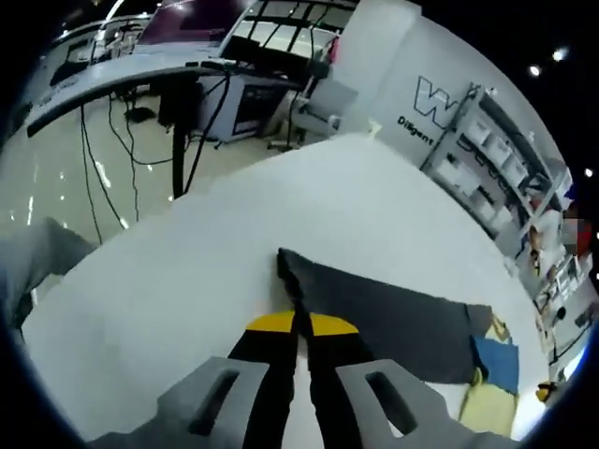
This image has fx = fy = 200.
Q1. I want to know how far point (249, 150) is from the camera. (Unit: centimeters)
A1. Approximately 188.9cm.

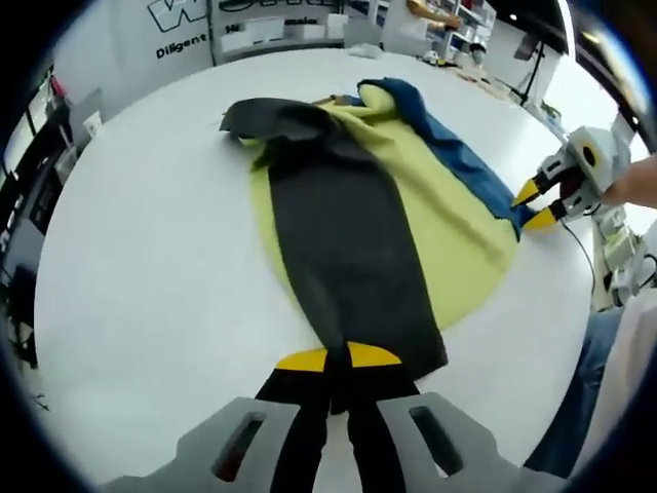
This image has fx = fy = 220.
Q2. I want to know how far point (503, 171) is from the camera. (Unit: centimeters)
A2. Approximately 25.2cm.

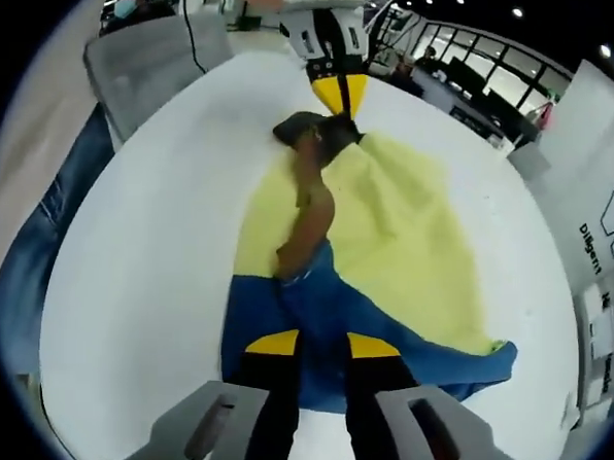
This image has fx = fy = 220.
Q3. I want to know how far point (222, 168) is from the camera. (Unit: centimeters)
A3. Approximately 19.1cm.

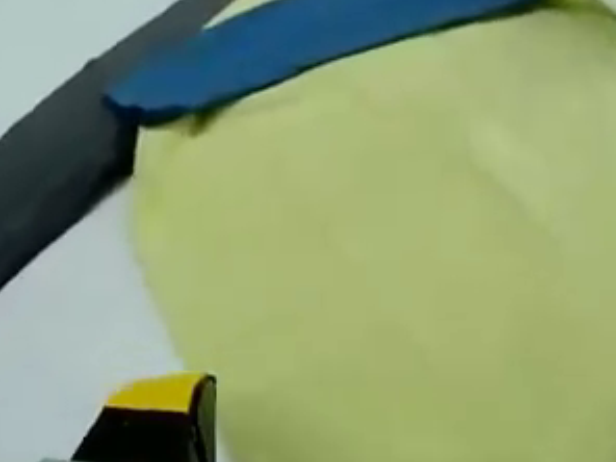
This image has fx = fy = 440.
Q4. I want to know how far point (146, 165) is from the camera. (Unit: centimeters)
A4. Approximately 21.0cm.

